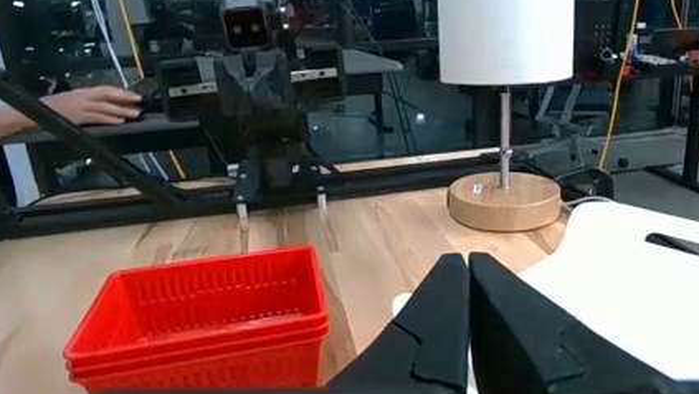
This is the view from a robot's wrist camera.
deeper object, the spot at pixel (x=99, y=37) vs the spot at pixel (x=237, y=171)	spot at pixel (x=99, y=37)
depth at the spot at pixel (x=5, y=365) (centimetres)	45.9
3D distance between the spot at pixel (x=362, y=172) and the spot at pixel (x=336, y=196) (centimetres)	8.3
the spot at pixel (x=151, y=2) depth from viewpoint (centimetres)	352.4
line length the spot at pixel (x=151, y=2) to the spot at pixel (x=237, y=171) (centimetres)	309.2
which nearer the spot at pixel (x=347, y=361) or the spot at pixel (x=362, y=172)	spot at pixel (x=347, y=361)
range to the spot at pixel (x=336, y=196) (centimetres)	77.6
